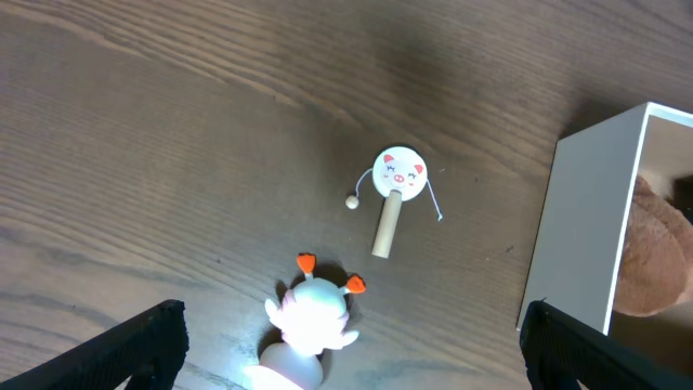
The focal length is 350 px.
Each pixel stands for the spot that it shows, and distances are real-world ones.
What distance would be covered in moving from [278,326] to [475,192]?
0.214 metres

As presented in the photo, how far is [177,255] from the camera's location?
31.1 centimetres

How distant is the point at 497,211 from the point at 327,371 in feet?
0.699

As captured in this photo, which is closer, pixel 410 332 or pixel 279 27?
pixel 410 332

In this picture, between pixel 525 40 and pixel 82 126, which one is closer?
pixel 82 126

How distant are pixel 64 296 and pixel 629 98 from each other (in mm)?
568

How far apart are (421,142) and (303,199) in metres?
0.125

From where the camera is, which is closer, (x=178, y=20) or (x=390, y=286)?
(x=390, y=286)

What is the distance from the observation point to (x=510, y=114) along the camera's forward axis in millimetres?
346

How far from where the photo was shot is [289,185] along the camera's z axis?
0.325m

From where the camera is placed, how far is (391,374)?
1.015ft

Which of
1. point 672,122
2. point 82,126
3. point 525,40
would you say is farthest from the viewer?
point 525,40

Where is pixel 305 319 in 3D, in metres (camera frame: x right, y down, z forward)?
(-0.033, 0.094, 0.268)

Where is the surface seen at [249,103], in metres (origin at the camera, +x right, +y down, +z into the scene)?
(-0.095, -0.087, 0.333)

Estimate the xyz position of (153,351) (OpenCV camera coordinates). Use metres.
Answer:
(-0.047, 0.037, 0.083)

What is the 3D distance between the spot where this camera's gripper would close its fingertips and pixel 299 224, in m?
0.230

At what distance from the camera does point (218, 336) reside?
30.5 centimetres

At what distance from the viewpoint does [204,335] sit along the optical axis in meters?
0.304

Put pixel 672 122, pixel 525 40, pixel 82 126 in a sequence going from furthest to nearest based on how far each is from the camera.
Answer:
pixel 525 40 → pixel 82 126 → pixel 672 122

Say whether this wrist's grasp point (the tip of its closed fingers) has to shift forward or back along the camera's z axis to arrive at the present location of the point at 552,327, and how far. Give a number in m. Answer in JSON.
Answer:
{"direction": "back", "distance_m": 0.017}

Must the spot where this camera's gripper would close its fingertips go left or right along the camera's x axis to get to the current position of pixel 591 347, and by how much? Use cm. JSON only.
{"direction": "right", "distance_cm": 4.8}

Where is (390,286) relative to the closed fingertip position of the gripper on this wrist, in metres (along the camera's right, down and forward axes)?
(0.038, 0.049, 0.224)

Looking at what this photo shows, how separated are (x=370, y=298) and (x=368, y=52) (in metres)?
0.235

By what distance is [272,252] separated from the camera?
1.038 feet

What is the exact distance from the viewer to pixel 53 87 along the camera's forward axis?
324 millimetres

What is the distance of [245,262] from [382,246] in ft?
0.405

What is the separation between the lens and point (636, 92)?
0.357 m
